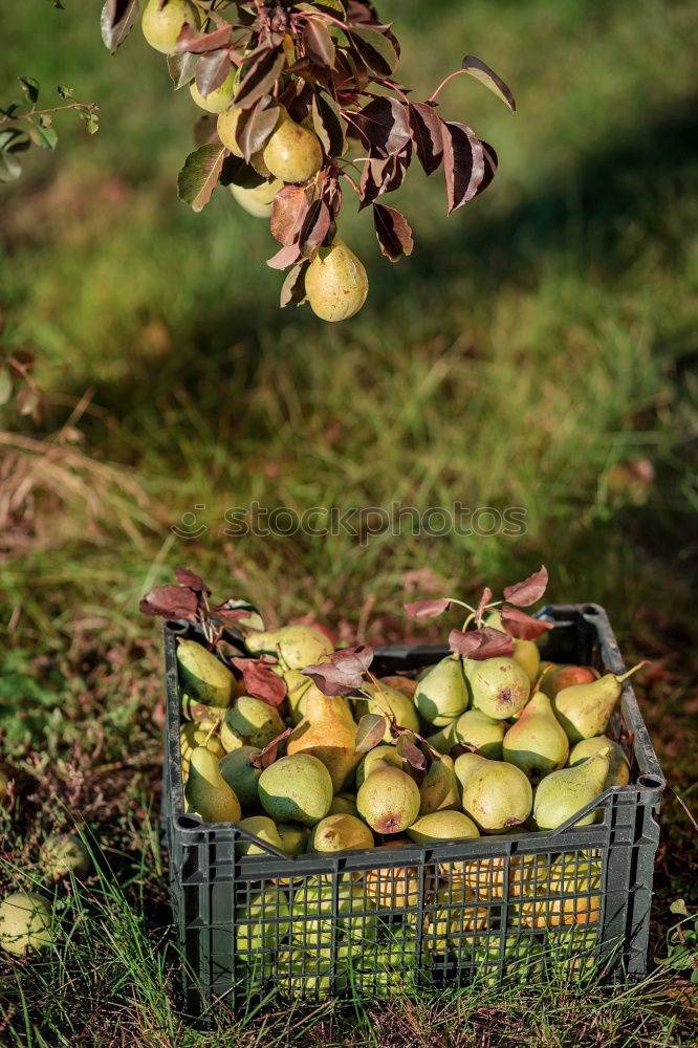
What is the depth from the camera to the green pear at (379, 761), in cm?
262.9
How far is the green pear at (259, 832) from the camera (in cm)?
253.9
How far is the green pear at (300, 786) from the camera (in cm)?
257.9
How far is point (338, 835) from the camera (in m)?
2.54
